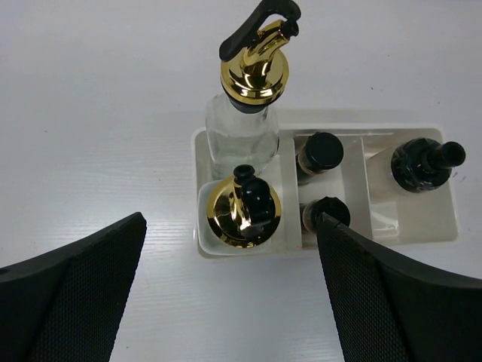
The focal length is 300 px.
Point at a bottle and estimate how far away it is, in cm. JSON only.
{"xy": [417, 166], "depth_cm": 30.6}
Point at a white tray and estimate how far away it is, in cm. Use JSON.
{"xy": [424, 218], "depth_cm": 37.0}
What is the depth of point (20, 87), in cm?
40.0
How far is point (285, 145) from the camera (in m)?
0.369
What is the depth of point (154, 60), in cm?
42.4
